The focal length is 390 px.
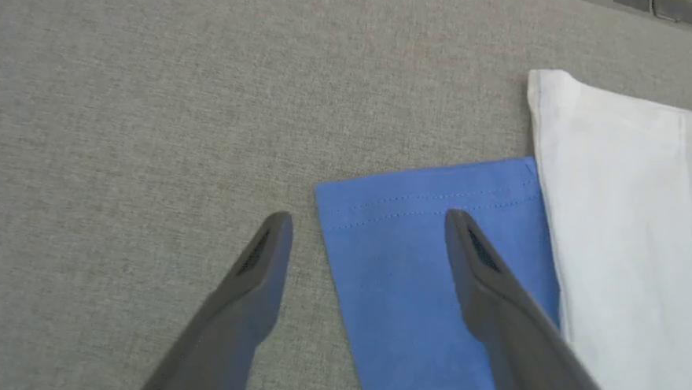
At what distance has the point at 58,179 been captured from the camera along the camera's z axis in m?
0.17

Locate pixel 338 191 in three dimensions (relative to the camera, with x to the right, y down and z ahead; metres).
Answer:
(-0.003, -0.002, 0.170)

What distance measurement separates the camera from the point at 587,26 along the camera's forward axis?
205mm

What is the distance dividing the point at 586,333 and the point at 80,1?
283 mm

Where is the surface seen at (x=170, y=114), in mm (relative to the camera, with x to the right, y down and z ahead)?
(-80, -37, 177)

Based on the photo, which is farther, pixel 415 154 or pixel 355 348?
pixel 415 154

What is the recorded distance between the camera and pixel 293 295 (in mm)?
159

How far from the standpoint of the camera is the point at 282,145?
6.91 inches

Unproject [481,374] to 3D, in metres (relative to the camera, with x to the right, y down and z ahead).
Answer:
(0.055, 0.073, 0.155)

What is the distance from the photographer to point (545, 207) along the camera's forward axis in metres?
0.17

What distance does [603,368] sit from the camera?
15.5 centimetres

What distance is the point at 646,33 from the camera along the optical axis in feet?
0.68

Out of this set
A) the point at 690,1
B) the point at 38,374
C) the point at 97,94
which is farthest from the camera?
the point at 690,1

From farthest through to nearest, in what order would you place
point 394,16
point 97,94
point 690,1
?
1. point 690,1
2. point 394,16
3. point 97,94

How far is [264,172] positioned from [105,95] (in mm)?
83

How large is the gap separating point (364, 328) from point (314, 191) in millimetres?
62

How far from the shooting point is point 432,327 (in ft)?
0.52

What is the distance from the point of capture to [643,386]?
15.5cm

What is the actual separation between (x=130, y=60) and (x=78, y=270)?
0.10 m

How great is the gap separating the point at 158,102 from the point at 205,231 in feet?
0.21

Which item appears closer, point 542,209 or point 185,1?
point 542,209

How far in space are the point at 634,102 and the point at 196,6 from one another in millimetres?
224

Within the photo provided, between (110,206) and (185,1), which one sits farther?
(185,1)
